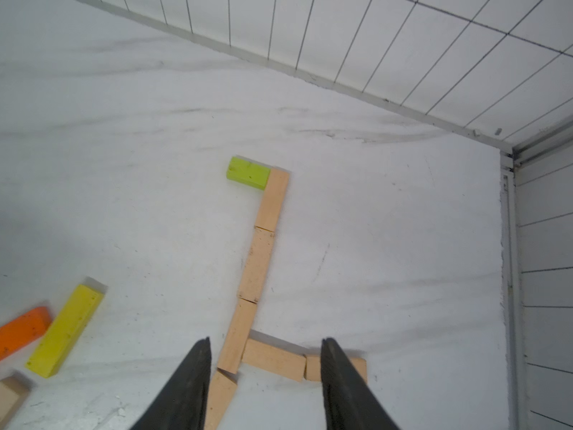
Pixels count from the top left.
distance from camera to the spot at pixel [34, 181]?
=> The spot at pixel [34, 181] sits about 29.9cm away.
Judge whether the spot at pixel [528, 358] lies more than 93cm away from the camera. Answer yes or no.
=> No
Which is closer: the spot at pixel [174, 48], the spot at pixel [27, 332]?
=> The spot at pixel [27, 332] is nearer the lens.
Can you tell how far the spot at pixel [345, 25] is from the camera?
=> I'd estimate 37.1cm.
the depth at the spot at pixel [159, 332]?
=> The spot at pixel [159, 332] sits about 28.0cm away.
Please tell me the depth of the spot at pixel [120, 17] as seen from the camera.
=> Maybe 41.2cm.
